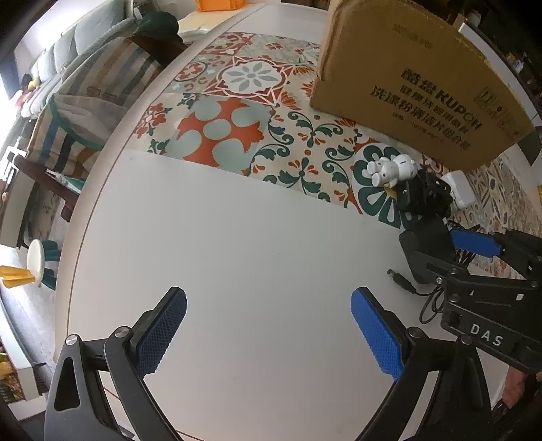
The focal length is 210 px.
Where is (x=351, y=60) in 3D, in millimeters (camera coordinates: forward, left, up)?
(115, -66, 136)

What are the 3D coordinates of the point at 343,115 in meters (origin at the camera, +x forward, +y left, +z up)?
(0.185, -0.078, 0.121)

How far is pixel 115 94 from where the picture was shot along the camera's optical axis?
0.707 ft

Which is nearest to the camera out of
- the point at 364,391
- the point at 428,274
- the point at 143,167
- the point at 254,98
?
the point at 428,274

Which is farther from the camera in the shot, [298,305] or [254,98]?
[254,98]

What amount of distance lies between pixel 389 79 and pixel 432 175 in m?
0.09

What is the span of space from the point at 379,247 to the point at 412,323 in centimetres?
8.4

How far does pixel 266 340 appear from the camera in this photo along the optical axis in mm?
144

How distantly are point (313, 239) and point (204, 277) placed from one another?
9.0cm

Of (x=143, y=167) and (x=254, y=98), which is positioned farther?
(x=254, y=98)

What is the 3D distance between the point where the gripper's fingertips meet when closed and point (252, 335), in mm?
49

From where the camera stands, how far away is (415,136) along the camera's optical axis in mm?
168

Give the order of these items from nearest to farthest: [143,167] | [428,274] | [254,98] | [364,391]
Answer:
[428,274] → [364,391] → [143,167] → [254,98]

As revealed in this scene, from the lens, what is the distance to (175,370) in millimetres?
135

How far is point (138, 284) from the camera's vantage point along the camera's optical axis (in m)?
0.15

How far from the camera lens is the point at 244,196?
6.62 inches

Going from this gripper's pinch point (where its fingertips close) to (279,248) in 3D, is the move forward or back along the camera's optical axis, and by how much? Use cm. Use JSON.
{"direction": "forward", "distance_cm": 2.9}

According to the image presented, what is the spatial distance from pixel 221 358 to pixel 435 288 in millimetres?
199

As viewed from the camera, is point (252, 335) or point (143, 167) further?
point (143, 167)

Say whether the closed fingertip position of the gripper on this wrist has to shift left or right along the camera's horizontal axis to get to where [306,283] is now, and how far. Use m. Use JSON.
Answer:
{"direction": "right", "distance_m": 0.029}

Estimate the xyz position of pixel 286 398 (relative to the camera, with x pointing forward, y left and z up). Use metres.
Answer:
(0.132, -0.015, -0.141)

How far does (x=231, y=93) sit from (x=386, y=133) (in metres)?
0.18

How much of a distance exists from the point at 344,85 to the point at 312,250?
15.0cm

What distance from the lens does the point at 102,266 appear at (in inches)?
5.92

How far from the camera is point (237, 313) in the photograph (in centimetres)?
14.8

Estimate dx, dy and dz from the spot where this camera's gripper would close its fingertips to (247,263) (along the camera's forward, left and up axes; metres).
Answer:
(0.026, 0.016, 0.010)

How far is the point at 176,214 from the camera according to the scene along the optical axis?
0.16m
